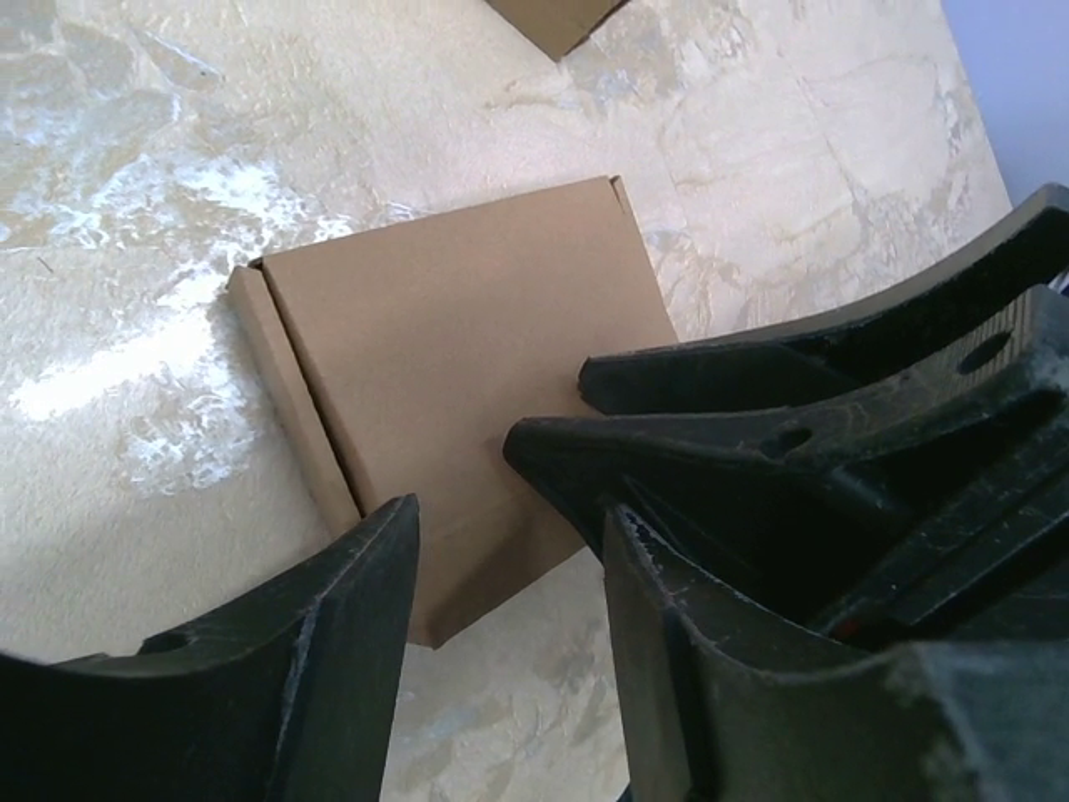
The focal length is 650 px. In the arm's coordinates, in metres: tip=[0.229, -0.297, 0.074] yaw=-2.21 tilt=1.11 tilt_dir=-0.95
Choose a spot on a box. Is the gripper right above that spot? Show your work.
Box: pixel (406, 341)
Spot straight below the gripper: (455, 515)
Offset right in the picture ≈ -0.015 m
Offset up in the picture ≈ 0.045 m
Picture right, in the arm's axes = (cos(yaw), sin(yaw)) = (cos(-2.21), sin(-2.21)) = (-0.597, -0.803)
Picture up, in the arm's axes = (-sin(yaw), cos(yaw)) = (0.803, -0.597)
Move = offset right × picture right + offset up × picture up = -0.015 × (-0.597, -0.803) + 0.045 × (0.803, -0.597) = (0.045, -0.015) m
New position = tip + move = (0.229, -0.297) + (0.045, -0.015) = (0.274, -0.312) m
Distance to move = √(0.045² + (-0.015)²) = 0.047 m
Lined up (within 0.02 m)? 0.047 ≥ 0.02, so no
